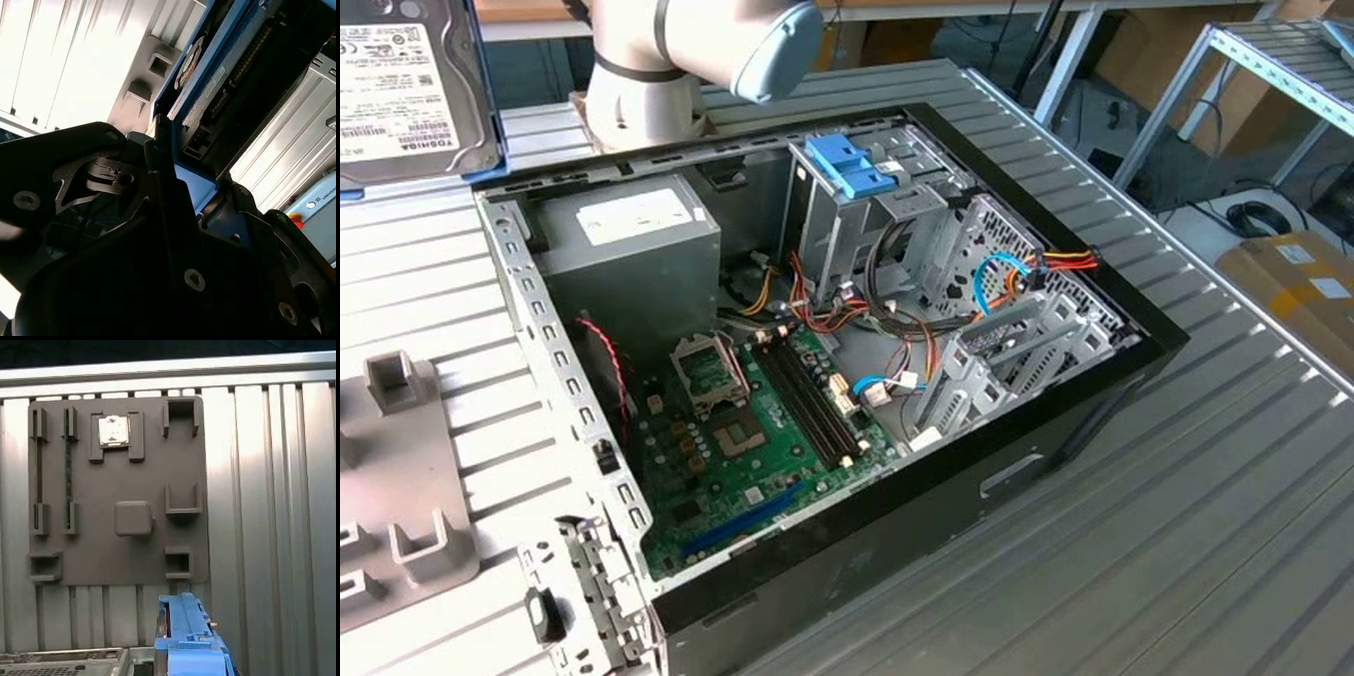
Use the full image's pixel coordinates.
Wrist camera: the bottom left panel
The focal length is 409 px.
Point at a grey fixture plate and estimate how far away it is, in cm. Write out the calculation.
Position in the image: (116, 489)
Endpoints: (114, 399), (120, 584)
Size in pixels = sqrt((120 - 114)^2 + (584 - 399)^2) = 185 px
Real size ≈ 21.7 cm
Distance from the camera = focal length * real size / size in pixels = 409 * 21.7 / 185 = 48.0 cm
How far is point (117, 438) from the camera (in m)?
0.47
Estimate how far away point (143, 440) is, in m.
0.47
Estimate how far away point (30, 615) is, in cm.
48.1
